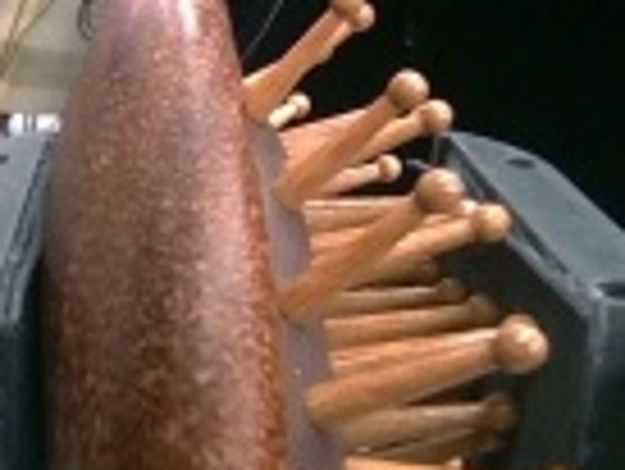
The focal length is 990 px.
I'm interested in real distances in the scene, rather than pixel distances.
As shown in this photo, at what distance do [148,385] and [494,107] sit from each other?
139.9 centimetres

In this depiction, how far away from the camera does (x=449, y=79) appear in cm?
147.8

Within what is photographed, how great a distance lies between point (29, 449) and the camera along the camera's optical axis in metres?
0.082

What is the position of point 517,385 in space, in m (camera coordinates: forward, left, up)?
(0.091, -0.017, -0.013)

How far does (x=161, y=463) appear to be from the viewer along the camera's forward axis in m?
0.067

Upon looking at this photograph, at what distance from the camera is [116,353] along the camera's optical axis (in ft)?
0.237

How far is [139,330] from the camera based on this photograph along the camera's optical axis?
7.2cm

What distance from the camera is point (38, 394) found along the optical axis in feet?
0.269

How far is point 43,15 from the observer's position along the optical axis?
1570mm

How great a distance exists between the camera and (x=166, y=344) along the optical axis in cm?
7.0

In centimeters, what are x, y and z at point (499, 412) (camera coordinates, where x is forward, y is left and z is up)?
(9.2, -1.6, -1.5)

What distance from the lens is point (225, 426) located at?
67 millimetres

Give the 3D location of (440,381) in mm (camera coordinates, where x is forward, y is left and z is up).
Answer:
(89, -10, -12)
